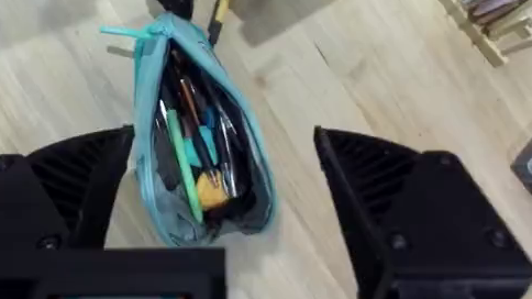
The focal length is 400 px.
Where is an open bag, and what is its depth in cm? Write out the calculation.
Pixel: (198, 155)
Endpoints: (165, 12), (218, 235)
Span in the image = sqrt((218 - 165)**2 + (235 - 12)**2) = 229 px
Actual span ~ 22.0 cm
Depth = focal length * actual span / span in the image = 400 * 22.0 / 229 = 38.4 cm
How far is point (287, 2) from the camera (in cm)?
48.4
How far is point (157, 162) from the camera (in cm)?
39.2
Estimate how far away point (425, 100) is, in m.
0.500
